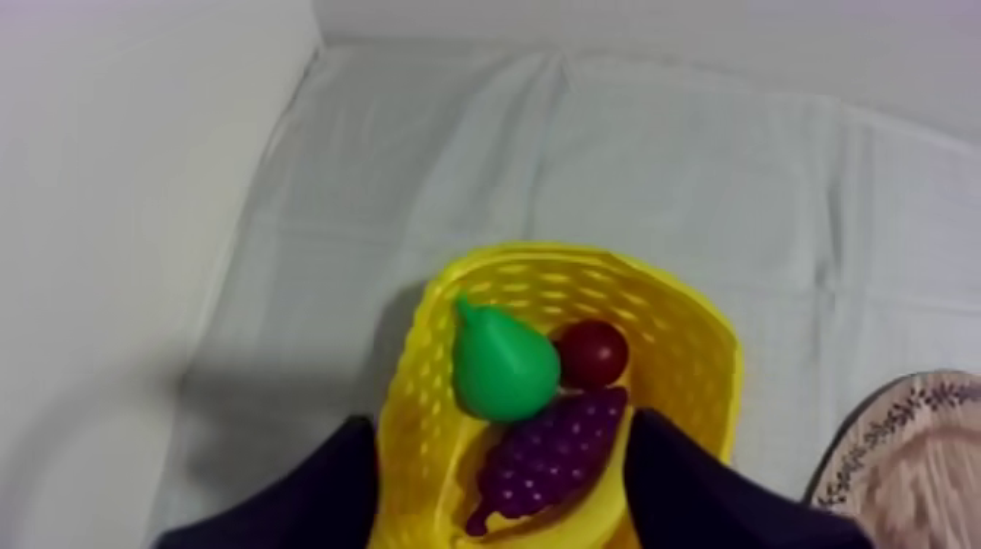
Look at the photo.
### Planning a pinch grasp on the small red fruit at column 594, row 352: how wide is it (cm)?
It measures about 4.6 cm.

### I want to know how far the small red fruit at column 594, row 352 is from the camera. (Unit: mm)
Looks like 362 mm.

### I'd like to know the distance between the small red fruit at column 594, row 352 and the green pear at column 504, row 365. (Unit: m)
Roughly 0.065 m in a straight line.

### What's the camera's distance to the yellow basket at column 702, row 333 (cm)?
The yellow basket at column 702, row 333 sits about 31.1 cm away.

